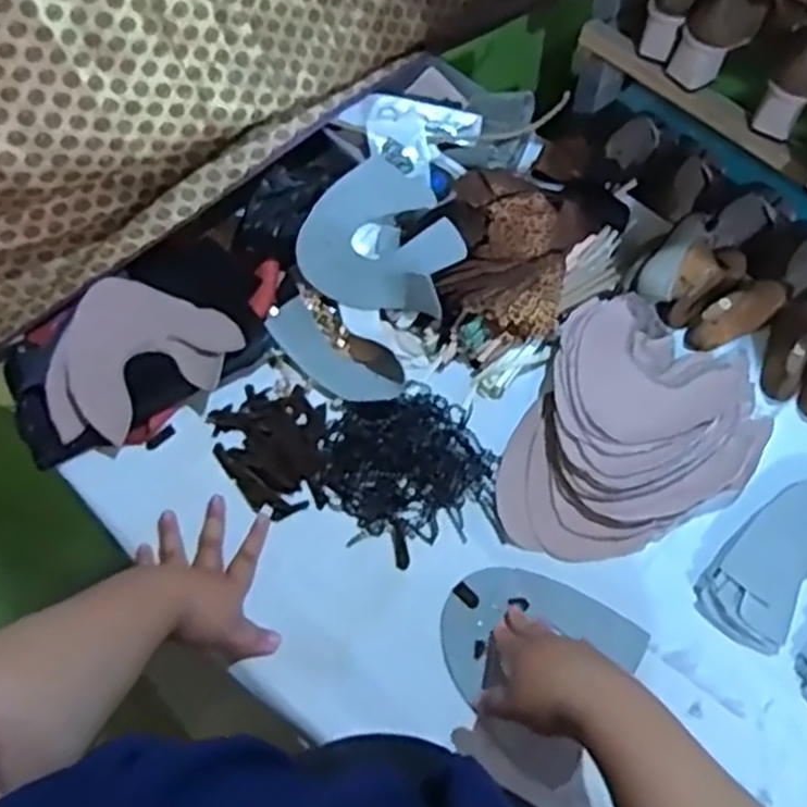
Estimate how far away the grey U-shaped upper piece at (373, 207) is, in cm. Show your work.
Endpoints: (304, 282), (425, 178)
Actual size: about 18.1 cm
Apparent size = sqrt((425 - 304)^2 + (282 - 178)^2) = 160 px
Focal length: about 800 px
Distance = focal length * actual size / apparent size = 800 * 18.1 / 160 = 90.5 cm
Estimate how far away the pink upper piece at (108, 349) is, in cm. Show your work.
Endpoints: (53, 346), (244, 346)
Actual size: about 19.5 cm
Apparent size = 244 - 53 = 191 px
Distance = focal length * actual size / apparent size = 800 * 19.5 / 191 = 81.7 cm
